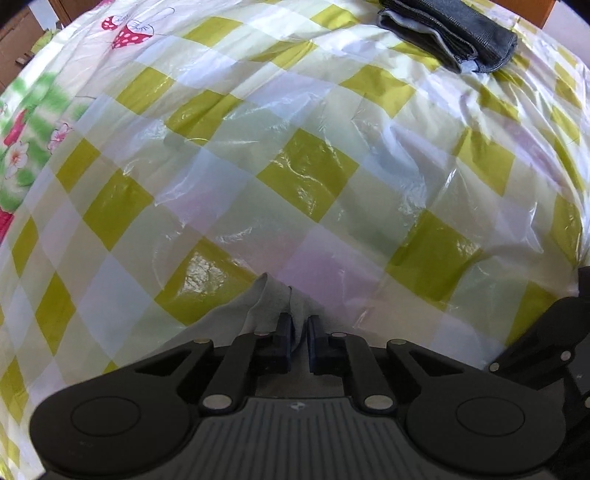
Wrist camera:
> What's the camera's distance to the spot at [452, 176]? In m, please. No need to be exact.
0.18
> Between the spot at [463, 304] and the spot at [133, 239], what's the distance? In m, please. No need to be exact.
0.24
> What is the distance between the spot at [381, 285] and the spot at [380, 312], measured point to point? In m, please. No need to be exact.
0.02
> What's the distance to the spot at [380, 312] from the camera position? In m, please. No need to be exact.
0.17
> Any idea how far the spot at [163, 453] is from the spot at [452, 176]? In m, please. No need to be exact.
0.23
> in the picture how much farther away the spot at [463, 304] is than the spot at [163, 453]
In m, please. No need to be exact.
0.12
